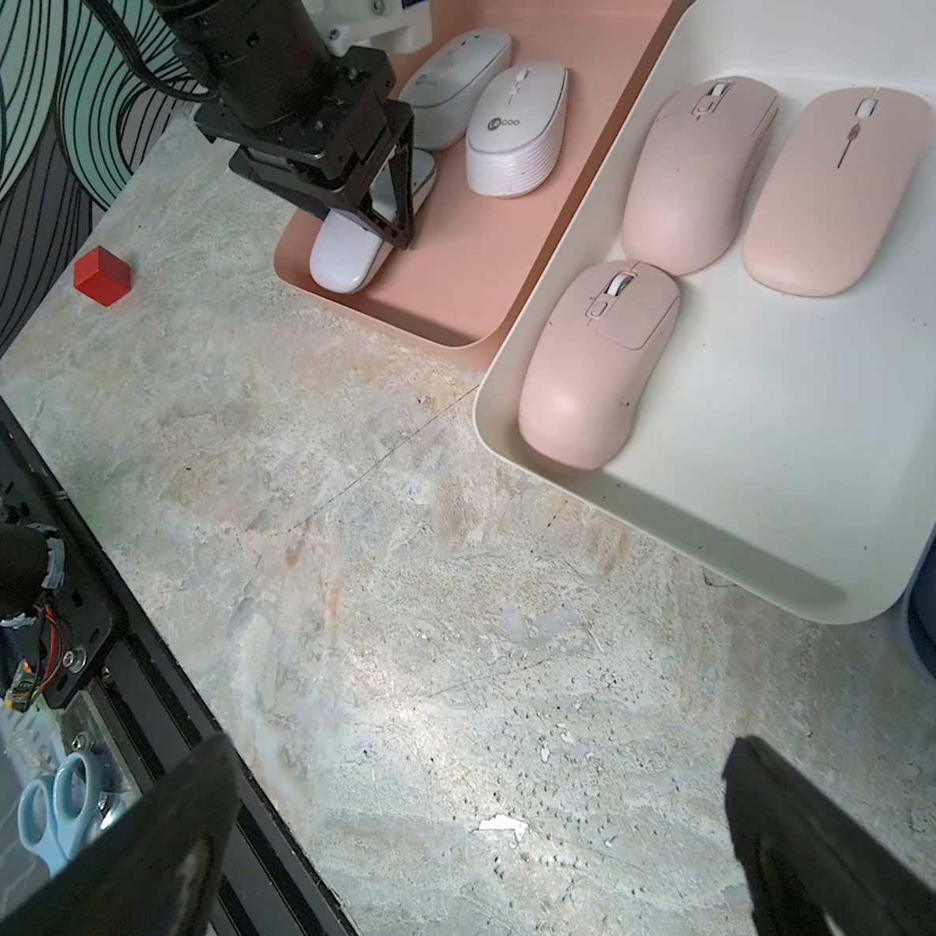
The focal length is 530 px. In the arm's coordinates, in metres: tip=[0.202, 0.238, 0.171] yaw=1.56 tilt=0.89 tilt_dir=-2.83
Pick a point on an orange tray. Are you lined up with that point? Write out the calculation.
Orange tray: pixel (447, 293)
Spot straight below the gripper: (605, 721)
Error right in the image ≈ -0.083 m
Error up in the image ≈ 0.237 m
Image right, in the arm's axes = (cos(yaw), sin(yaw)) = (cos(1.56), sin(1.56)) = (0.011, 1.000)
Image up, in the arm's axes = (-sin(yaw), cos(yaw)) = (-1.000, 0.011)
Move = error right · image right + error up · image up = -0.083 · (0.011, 1.000) + 0.237 · (-1.000, 0.011) = (-0.238, -0.080) m
Goal = tip + move = (0.202, 0.238) + (-0.238, -0.080) = (-0.036, 0.158) m
Distance to move = √((-0.238)² + (-0.080)²) = 0.251 m
Lined up (within 0.02 m)? 0.251 ≥ 0.02, so no
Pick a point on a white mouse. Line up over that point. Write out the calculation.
White mouse: pixel (347, 257)
Spot straight below the gripper: (605, 721)
Error right in the image ≈ -0.144 m
Error up in the image ≈ 0.261 m
Image right, in the arm's axes = (cos(yaw), sin(yaw)) = (cos(1.56), sin(1.56)) = (0.011, 1.000)
Image up, in the arm's axes = (-sin(yaw), cos(yaw)) = (-1.000, 0.011)
Move = error right · image right + error up · image up = -0.144 · (0.011, 1.000) + 0.261 · (-1.000, 0.011) = (-0.263, -0.141) m
Goal = tip + move = (0.202, 0.238) + (-0.263, -0.141) = (-0.061, 0.097) m
Distance to move = √((-0.263)² + (-0.141)²) = 0.298 m
Lined up before moving (within 0.02 m)? 0.298 ≥ 0.02, so no
